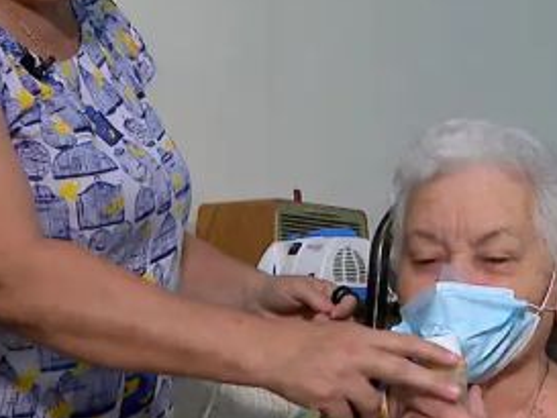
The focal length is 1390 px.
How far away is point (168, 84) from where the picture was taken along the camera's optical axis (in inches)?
96.5

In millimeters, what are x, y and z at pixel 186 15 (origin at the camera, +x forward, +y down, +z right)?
(2507, -348, -164)

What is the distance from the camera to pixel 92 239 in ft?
4.60

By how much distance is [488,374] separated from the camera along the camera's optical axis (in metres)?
1.41

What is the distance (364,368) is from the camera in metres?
1.17

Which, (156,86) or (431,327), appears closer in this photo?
(431,327)

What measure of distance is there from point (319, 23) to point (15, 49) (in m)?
1.52

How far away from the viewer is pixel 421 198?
1531mm

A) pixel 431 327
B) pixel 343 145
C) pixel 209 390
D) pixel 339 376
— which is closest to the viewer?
pixel 339 376

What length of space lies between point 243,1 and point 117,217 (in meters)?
1.30

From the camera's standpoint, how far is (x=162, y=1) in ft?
8.03

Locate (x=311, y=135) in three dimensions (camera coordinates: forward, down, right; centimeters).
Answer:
(281, -15, 7)

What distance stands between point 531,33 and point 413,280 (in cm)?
224

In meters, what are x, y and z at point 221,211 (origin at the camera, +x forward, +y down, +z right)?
(2.33, 0.00, -0.09)

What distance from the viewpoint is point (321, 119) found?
284 cm

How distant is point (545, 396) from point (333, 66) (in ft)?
4.87

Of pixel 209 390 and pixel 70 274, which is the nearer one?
pixel 70 274

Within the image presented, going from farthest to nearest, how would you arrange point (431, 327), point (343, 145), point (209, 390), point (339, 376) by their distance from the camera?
point (343, 145)
point (209, 390)
point (431, 327)
point (339, 376)

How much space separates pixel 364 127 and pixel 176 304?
6.04 ft

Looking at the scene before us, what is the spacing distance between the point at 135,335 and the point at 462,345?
36cm

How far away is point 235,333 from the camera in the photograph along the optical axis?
3.84 feet

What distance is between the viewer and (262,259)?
2.17m
